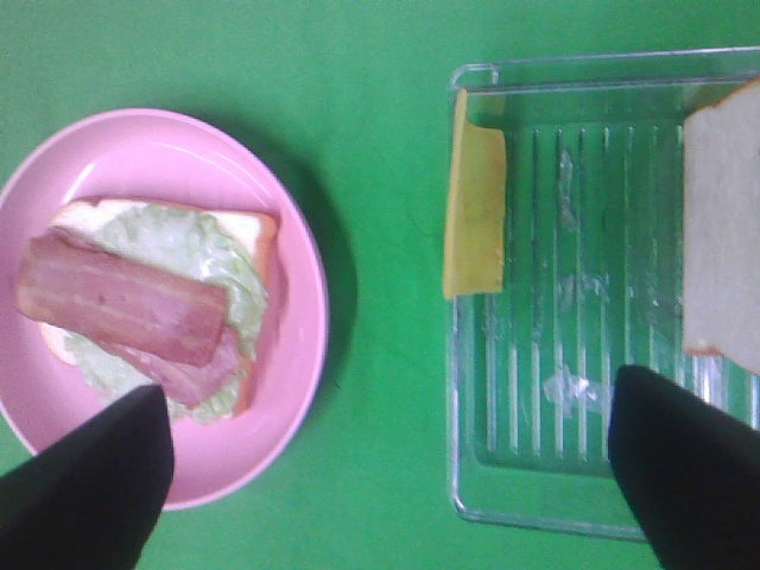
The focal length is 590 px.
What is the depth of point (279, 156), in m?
0.33
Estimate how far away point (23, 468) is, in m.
0.09
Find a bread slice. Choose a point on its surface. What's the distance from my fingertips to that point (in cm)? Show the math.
Where the fingertips would meet: at (381, 417), depth ≈ 12.0 cm
Bread slice: at (721, 133), depth ≈ 23.9 cm
Forward = object depth - fingertip depth = 23.9 - 12.0 = 11.9 cm
Right of the fingertips ≈ 13.6 cm
Down from the fingertips ≈ -8.3 cm
Total distance = √(forward² + right² + down²) = √(11.9² + 13.6² + (-8.3)²) = 19.9 cm
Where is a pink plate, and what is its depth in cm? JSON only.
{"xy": [133, 153], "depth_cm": 33.7}
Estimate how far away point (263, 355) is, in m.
0.32
